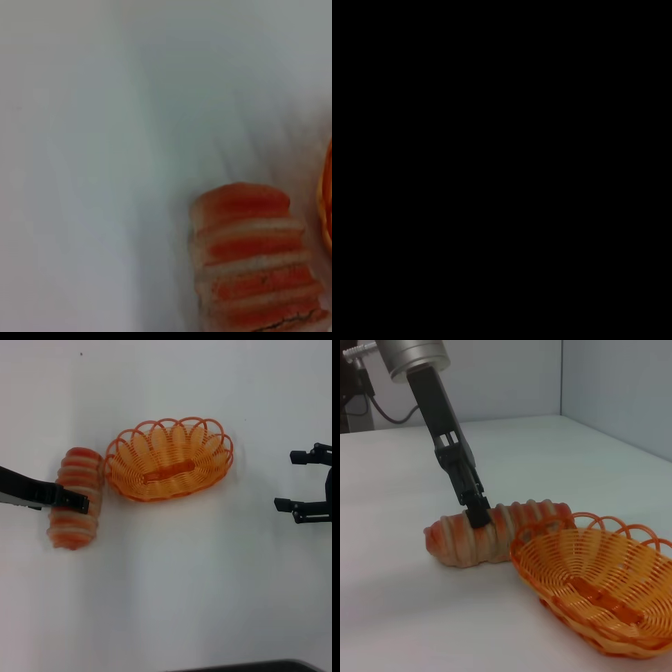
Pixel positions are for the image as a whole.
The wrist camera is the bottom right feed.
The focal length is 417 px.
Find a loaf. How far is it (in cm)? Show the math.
Position in the image: (458, 542)
Endpoints: (494, 508), (504, 561)
Span in pixels = √((504 − 494)² + (561 − 508)²) = 54 px
True span ≈ 5.0 cm
Depth = focal length × true span ÷ span in pixels = 417 × 5.0 ÷ 54 = 38.6 cm
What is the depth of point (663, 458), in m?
0.691
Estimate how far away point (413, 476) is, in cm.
59.2
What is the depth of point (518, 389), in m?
0.900
